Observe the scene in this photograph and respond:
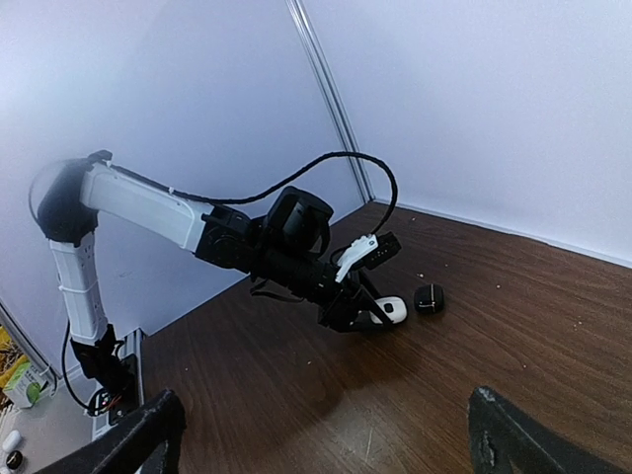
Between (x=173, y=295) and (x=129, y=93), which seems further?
(x=173, y=295)

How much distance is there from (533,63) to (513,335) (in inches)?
15.21

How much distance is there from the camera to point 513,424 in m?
0.066

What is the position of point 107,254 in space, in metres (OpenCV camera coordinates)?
(-0.496, 0.046, 0.669)

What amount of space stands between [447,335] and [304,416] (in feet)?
0.711

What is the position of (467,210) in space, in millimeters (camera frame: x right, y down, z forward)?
(307, -50, 657)

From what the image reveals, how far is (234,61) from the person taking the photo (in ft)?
2.342

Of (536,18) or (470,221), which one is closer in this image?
(536,18)

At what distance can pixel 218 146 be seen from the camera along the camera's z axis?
0.745 meters

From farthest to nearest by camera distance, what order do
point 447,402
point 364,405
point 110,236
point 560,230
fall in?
1. point 110,236
2. point 560,230
3. point 364,405
4. point 447,402

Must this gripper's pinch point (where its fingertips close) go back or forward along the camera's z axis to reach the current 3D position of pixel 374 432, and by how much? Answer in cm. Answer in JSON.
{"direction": "forward", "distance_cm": 23.8}

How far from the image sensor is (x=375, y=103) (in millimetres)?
738

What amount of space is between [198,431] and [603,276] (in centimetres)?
63.1

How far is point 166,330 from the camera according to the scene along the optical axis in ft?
2.261

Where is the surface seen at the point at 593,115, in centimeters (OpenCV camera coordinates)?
(38.0, -16.6, 33.7)

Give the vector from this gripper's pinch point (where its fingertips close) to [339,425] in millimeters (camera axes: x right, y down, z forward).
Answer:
(20, 172, 262)

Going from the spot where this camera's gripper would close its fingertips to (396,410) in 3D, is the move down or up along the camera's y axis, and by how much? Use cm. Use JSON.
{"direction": "down", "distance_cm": 14.9}

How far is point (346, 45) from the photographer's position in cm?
70.6

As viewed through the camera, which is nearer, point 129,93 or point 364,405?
point 364,405

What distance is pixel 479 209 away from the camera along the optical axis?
62.6cm

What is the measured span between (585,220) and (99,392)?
3.154 feet

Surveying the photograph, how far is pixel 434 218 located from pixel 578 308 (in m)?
0.390

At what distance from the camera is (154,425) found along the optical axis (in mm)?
74

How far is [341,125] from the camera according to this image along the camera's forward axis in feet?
2.881

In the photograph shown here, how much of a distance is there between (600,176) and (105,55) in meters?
0.965

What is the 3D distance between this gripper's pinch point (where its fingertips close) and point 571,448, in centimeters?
7.0

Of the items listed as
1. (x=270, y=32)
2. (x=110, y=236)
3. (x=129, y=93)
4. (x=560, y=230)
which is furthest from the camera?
(x=270, y=32)
